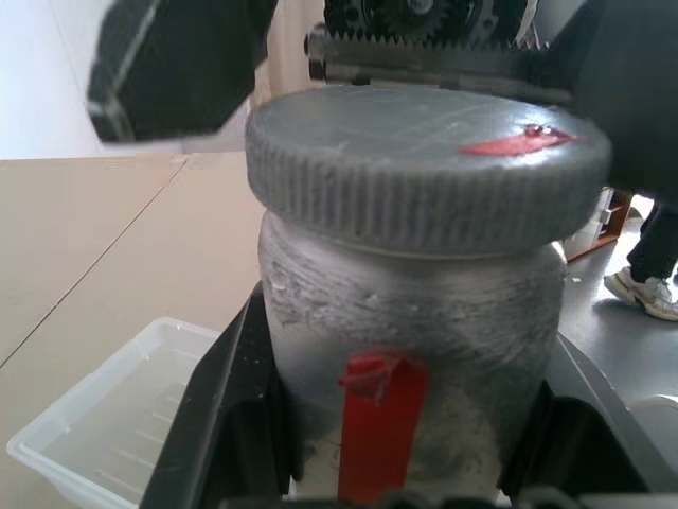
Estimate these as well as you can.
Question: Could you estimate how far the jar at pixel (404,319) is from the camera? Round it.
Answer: Roughly 5 cm from the viewpoint.

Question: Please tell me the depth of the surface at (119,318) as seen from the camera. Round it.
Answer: Around 33 cm.

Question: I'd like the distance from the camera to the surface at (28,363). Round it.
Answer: 29 cm or so.

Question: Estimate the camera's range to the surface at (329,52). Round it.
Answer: I'd estimate 10 cm.

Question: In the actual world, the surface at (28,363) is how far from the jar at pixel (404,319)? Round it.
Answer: 33 cm

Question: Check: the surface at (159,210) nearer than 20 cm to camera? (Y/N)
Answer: N

